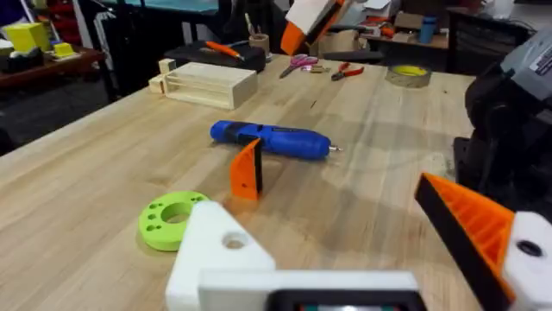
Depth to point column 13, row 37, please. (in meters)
around 1.322 meters

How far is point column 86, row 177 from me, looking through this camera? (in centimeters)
around 47.6 centimeters

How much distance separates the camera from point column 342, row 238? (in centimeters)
around 37.2 centimeters

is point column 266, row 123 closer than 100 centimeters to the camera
yes

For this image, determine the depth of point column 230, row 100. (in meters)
around 0.665 meters

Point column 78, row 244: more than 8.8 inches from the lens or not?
yes

